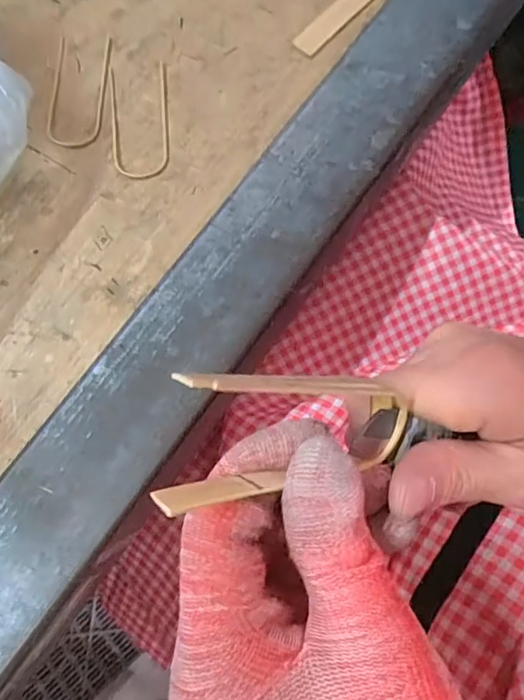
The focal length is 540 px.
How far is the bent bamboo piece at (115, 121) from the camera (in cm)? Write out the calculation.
Endpoints: (160, 61), (164, 171)
Actual size ≈ 6.0 cm
Size in the image = sqrt((164 - 160)^2 + (171 - 61)^2) = 110 px
Depth = focal length * actual size / size in the image = 540 * 6.0 / 110 = 29.5 cm
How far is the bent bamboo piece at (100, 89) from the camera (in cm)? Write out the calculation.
Endpoints: (107, 37), (90, 144)
Actual size ≈ 6.1 cm
Size in the image = sqrt((107 - 90)^2 + (144 - 37)^2) = 108 px
Depth = focal length * actual size / size in the image = 540 * 6.1 / 108 = 30.5 cm
